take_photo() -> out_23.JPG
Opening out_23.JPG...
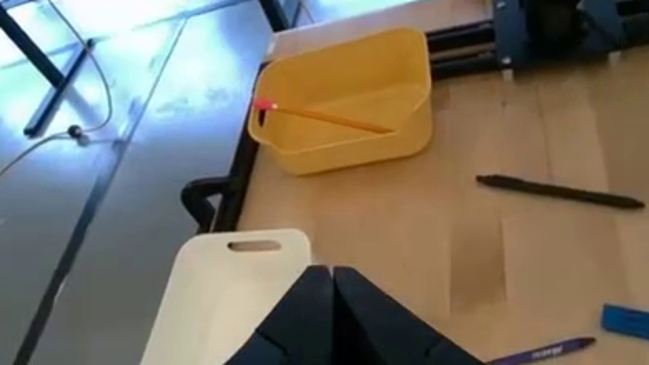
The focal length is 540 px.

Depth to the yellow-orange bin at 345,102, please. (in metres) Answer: The depth is 0.70 m.
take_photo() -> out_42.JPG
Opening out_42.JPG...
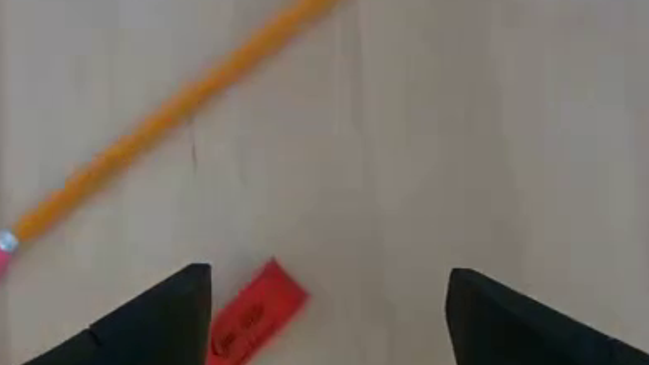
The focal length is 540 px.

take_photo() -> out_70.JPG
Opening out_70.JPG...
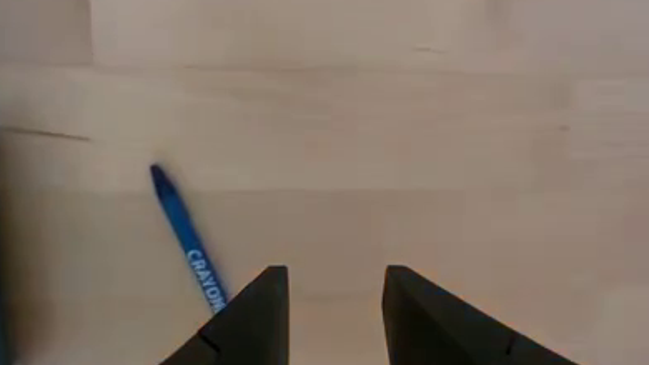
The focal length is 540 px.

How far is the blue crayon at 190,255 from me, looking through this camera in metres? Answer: Its depth is about 0.21 m.
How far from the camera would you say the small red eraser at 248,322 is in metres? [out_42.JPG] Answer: 0.19 m, roughly.
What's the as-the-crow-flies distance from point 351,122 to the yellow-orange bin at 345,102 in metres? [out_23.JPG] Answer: 0.06 m
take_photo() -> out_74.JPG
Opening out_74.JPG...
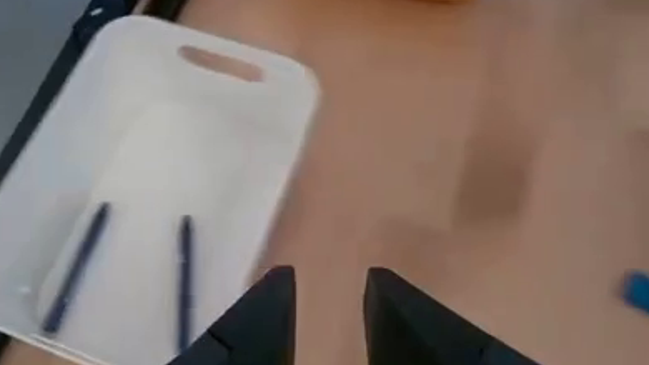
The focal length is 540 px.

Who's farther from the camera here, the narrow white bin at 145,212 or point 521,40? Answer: Point 521,40 is deeper.
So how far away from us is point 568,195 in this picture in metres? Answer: Depth: 0.39 m.
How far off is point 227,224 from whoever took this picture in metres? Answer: That's 0.35 m.
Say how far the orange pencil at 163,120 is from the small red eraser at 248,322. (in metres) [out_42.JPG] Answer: Roughly 0.08 m.
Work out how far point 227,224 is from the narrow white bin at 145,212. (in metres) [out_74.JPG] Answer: About 0.06 m, straight-line.
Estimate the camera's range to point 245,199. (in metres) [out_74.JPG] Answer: 0.36 m from the camera.
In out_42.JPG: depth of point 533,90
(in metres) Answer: It's about 0.20 m away.
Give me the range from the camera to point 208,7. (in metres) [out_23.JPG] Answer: It's about 2.86 m away.
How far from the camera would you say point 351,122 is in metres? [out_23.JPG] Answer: The camera is 0.65 m from point 351,122.
